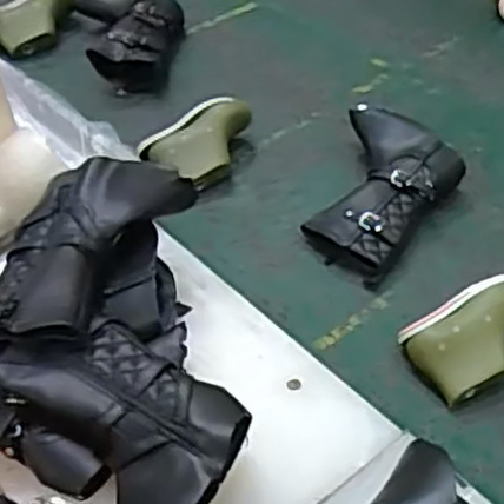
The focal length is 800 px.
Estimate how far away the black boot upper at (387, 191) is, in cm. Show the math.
Edge pixels: (419, 123), (329, 261)
Real size ≈ 17.3 cm
Size in pixels = √((419 - 329)² + (261 - 123)²) = 165 px
Depth = focal length × real size / size in pixels = 800 × 17.3 / 165 = 83.9 cm
